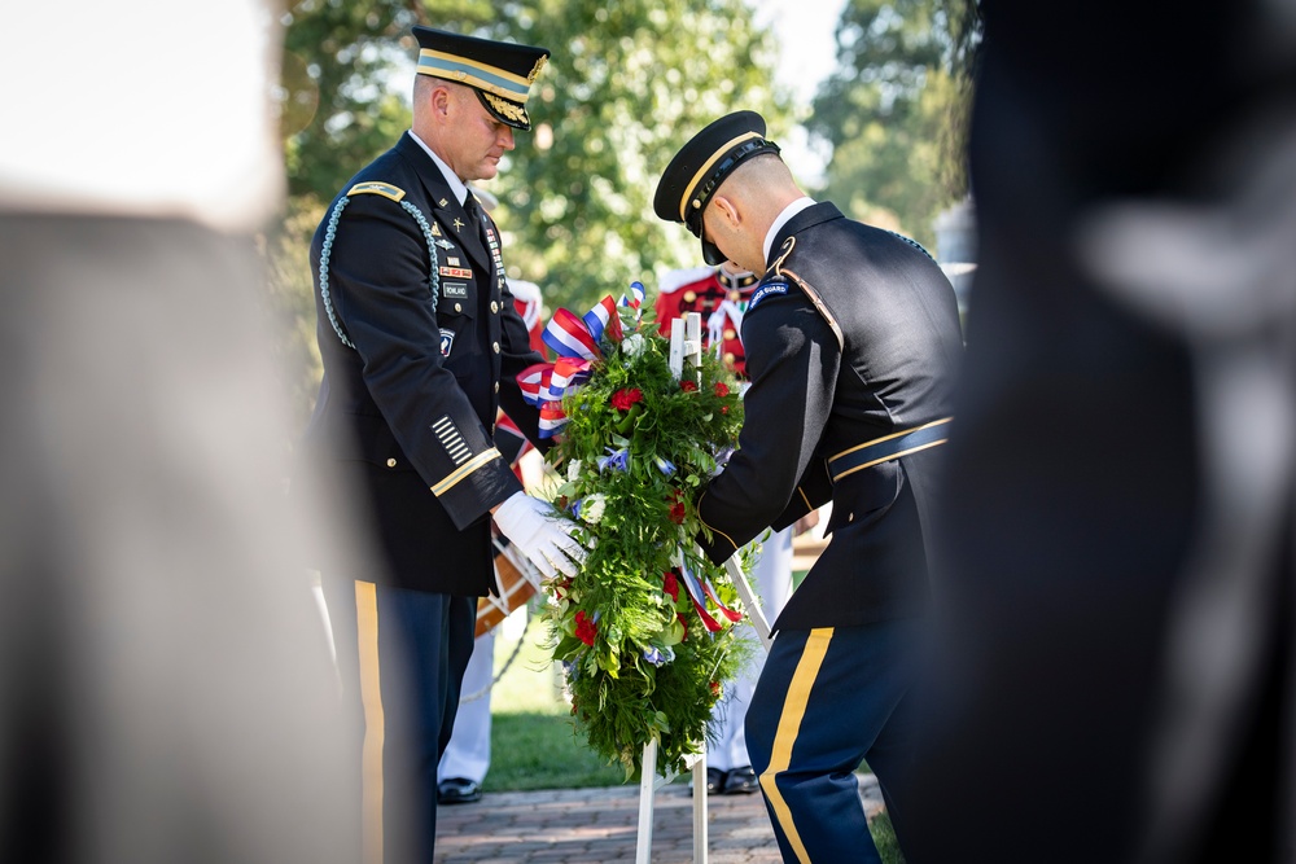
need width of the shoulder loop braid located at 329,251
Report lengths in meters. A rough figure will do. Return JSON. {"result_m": 0.21}
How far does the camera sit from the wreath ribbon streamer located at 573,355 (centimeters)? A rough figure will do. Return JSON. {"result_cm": 339}
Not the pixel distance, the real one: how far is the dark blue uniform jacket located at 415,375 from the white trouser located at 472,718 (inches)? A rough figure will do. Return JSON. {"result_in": 68}
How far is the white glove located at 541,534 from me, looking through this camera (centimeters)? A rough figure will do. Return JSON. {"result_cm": 322}
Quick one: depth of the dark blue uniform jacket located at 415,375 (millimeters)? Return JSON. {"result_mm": 3200}
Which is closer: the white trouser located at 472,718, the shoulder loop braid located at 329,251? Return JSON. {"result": "shoulder loop braid"}
